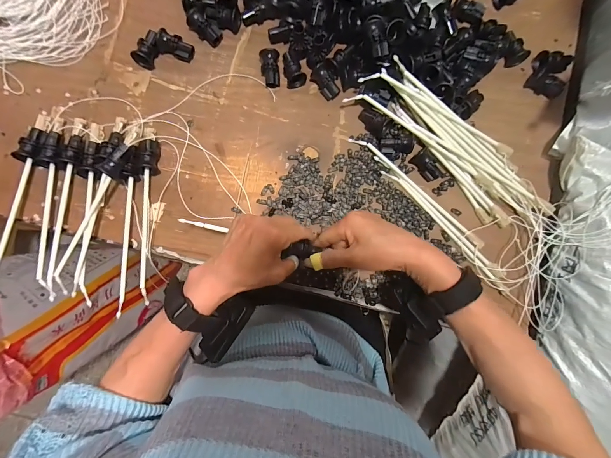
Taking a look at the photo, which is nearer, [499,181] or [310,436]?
[310,436]

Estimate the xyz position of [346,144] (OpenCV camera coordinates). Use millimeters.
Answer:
(61, -126, 438)

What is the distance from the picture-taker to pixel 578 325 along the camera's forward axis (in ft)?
1.331

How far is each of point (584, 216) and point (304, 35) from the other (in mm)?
451

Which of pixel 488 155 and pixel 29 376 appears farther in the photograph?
pixel 29 376

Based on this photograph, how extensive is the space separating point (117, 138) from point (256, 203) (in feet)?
0.678

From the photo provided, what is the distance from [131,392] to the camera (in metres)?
0.272

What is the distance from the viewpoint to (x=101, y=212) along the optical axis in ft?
1.313

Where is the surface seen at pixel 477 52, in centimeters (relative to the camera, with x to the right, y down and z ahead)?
(25.4, -26.2, 43.4)

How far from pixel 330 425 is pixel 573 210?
425mm

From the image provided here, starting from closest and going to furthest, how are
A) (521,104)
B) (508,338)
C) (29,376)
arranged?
(508,338), (521,104), (29,376)

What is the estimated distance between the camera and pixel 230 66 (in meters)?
0.440

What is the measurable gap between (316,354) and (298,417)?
0.157 metres

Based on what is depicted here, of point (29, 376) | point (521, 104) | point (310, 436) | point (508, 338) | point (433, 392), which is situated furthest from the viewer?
point (433, 392)

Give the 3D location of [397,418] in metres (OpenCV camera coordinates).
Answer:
(0.072, 0.149, 0.230)

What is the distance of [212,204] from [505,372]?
394mm

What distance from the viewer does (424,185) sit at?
439 millimetres

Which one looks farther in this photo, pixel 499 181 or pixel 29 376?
pixel 29 376

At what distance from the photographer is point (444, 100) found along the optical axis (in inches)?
16.39

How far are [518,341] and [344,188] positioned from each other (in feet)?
0.879

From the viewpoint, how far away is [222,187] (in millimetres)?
424

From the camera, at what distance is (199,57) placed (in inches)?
17.22

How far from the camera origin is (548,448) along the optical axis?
0.252 meters
